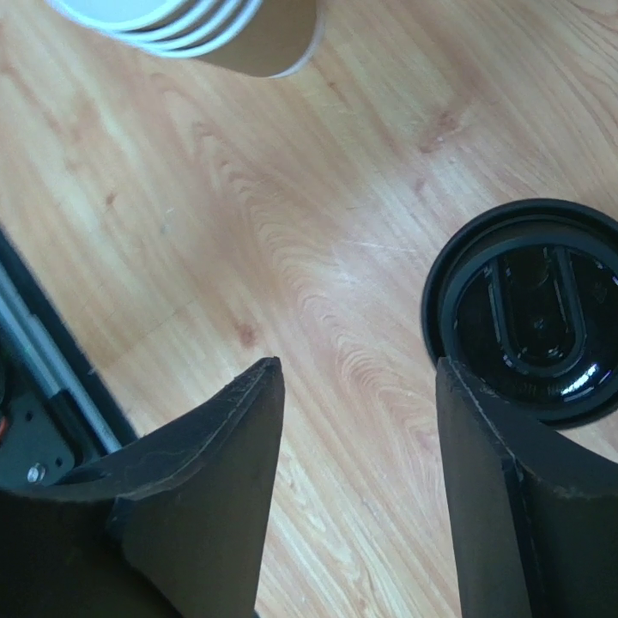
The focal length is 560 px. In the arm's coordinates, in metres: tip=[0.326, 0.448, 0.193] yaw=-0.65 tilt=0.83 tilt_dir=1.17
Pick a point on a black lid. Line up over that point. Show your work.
Black lid: pixel (543, 310)
Spot straight below the gripper: (440, 311)
Offset right in the picture: about 0.051 m
Offset up in the picture: about 0.012 m
Picture right, in the arm's axes = (cos(yaw), sin(yaw)) = (cos(-0.65), sin(-0.65)) = (0.796, -0.605)
Picture up, in the arm's axes = (-sin(yaw), cos(yaw)) = (0.605, 0.796)
Move = offset right * picture right + offset up * picture up = 0.051 * (0.796, -0.605) + 0.012 * (0.605, 0.796) = (0.048, -0.021) m
Goal = tip + move = (0.326, 0.448) + (0.048, -0.021) = (0.374, 0.427) m
Length of the move = sqrt(0.048^2 + (-0.021)^2) = 0.052 m
Lined up before moving (within 0.02 m)? 0.052 >= 0.02, so no
